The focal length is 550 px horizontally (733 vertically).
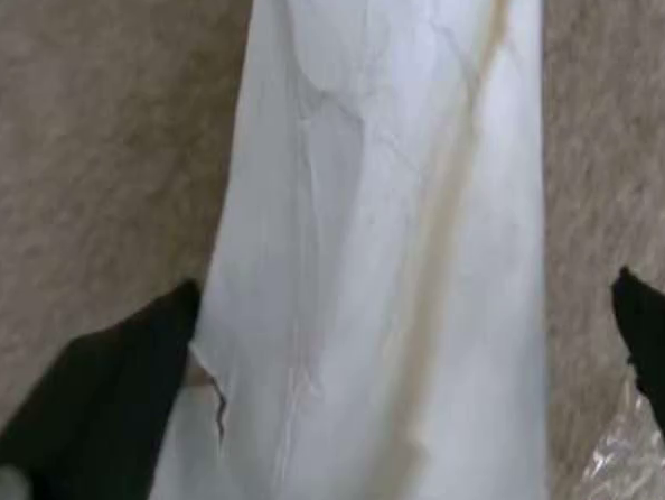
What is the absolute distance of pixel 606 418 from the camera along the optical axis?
15.5cm

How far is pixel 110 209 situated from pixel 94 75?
0.077ft

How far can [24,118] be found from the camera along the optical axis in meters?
0.129

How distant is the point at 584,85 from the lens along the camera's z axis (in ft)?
0.526

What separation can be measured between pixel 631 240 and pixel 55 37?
0.527 feet

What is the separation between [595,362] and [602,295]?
15mm

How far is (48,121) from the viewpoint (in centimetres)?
13.0

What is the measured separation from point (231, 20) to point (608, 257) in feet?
0.386

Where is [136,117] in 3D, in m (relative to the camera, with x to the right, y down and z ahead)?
(-0.046, -0.023, 0.134)

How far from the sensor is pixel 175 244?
0.439ft

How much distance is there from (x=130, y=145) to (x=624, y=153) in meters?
0.139

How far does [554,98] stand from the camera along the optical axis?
0.158 m

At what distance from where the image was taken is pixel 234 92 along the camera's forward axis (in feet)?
0.455

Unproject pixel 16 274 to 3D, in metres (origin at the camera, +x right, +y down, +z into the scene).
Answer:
(-0.071, 0.004, 0.126)

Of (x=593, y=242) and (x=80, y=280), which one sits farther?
(x=593, y=242)

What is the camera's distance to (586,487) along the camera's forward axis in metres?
0.153

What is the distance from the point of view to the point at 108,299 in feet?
0.426

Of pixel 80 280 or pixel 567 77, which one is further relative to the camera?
pixel 567 77

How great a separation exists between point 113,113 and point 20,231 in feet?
0.094

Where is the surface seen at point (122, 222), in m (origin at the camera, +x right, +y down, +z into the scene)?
(-0.049, -0.005, 0.132)
